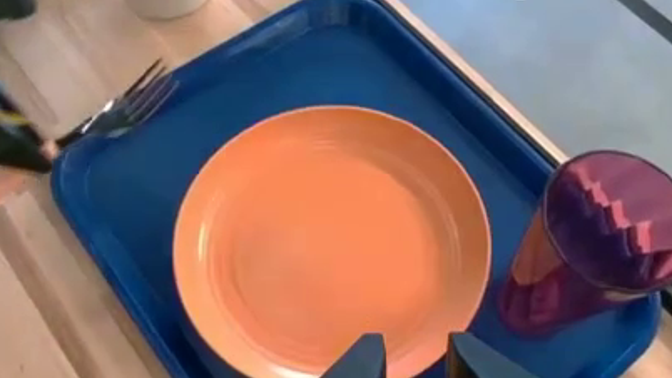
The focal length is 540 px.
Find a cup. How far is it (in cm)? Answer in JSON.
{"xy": [610, 241], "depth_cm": 30.5}
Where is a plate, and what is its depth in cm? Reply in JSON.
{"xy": [331, 229], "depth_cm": 46.2}
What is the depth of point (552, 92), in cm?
167.7
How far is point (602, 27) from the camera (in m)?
1.792
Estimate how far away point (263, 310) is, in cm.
43.3
